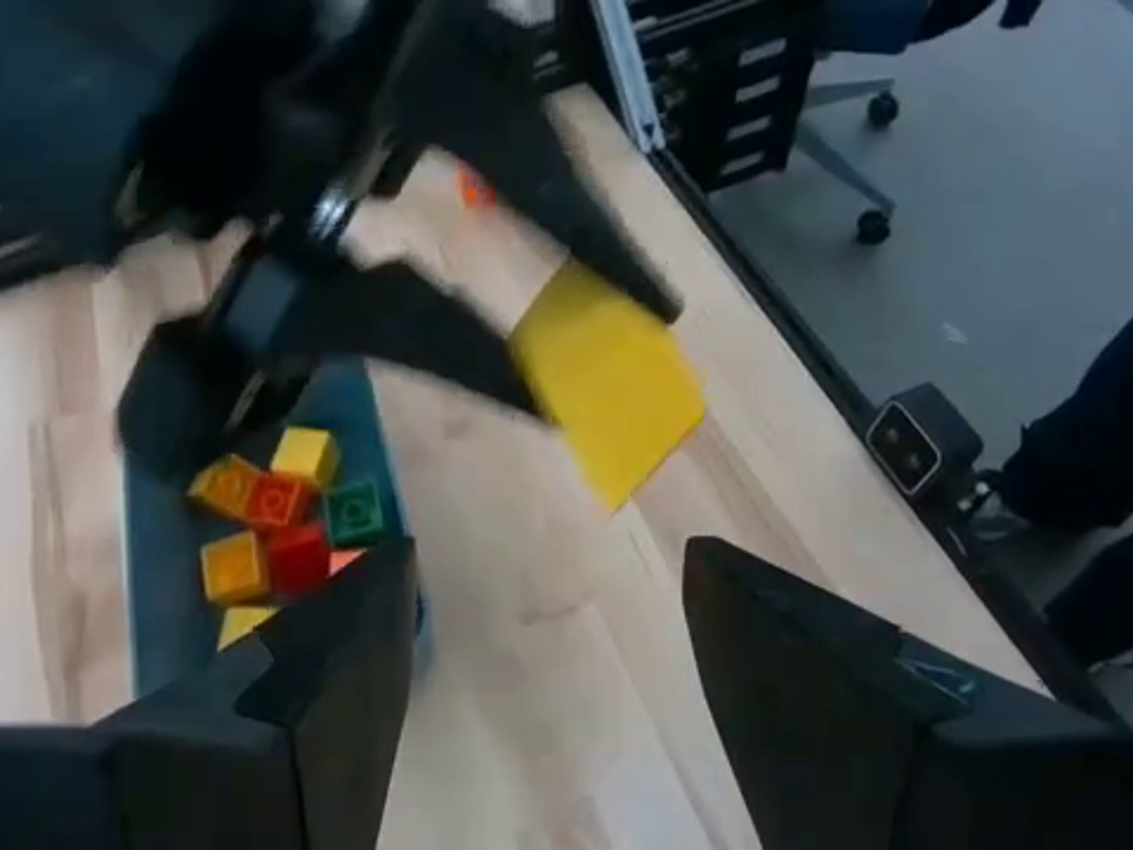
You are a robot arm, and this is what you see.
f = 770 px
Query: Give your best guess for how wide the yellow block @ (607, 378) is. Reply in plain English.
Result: The true width of the yellow block @ (607, 378) is 32 millimetres.
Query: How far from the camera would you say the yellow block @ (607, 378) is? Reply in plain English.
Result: In camera coordinates, the yellow block @ (607, 378) has a depth of 159 millimetres.
